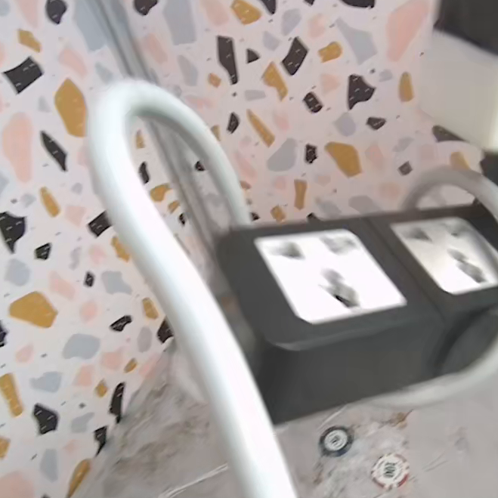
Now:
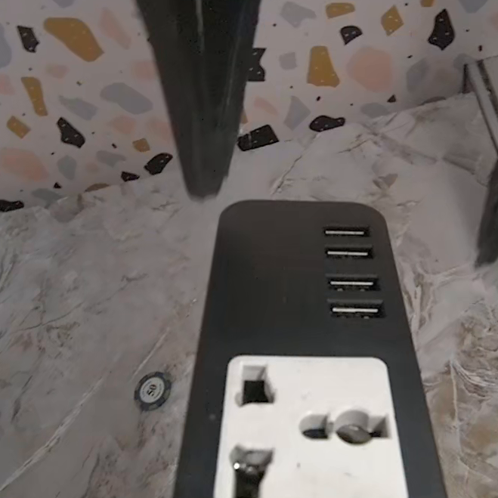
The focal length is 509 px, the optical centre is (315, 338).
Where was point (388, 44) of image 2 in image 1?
out of view
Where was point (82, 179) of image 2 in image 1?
hidden
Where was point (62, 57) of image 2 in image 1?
[329, 169]
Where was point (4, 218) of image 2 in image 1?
hidden
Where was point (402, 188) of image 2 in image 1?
out of view
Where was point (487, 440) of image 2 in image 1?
out of view
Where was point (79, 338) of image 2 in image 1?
hidden
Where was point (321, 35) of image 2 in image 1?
out of view
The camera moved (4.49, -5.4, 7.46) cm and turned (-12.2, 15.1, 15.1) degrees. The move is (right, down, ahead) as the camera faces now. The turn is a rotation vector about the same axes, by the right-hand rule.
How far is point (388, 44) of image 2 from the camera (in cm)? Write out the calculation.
Match in image 1: out of view, so can't triangulate
Depth ≈ 61.9 cm
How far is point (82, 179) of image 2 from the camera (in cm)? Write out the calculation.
Match in image 1: hidden, so can't triangulate
Depth ≈ 73.1 cm
